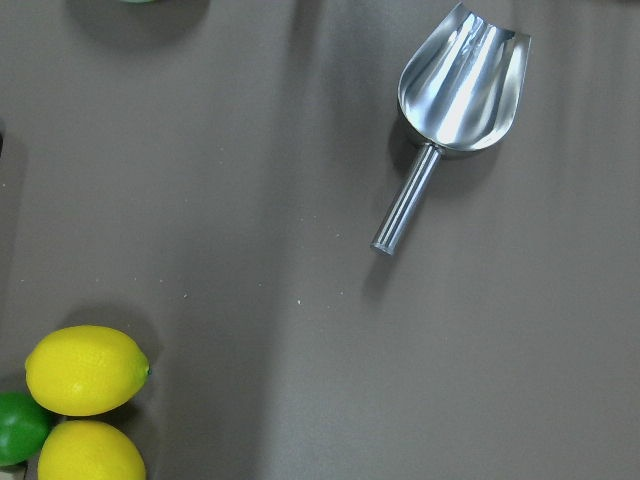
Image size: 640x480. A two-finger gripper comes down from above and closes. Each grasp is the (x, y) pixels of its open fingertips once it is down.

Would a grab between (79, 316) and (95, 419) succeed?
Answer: Yes

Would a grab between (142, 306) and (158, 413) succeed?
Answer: No

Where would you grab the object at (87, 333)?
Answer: [[92, 423], [94, 311]]

